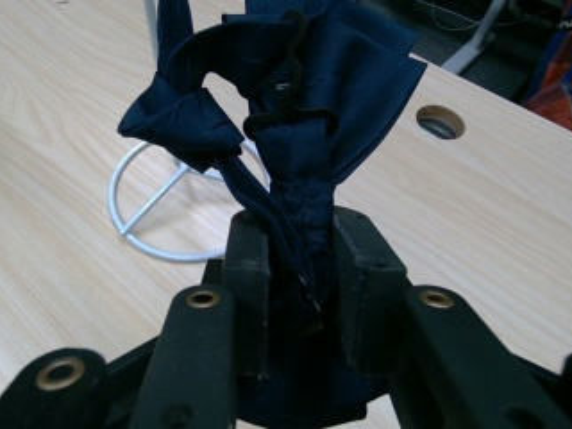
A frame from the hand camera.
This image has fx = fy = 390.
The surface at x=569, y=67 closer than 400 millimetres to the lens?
no
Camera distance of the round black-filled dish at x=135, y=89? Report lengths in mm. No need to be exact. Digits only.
no round black-filled dish in this image
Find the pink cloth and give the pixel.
no pink cloth visible
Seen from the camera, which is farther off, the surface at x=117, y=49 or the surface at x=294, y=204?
surface at x=117, y=49
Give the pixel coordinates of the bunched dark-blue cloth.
x=286, y=99
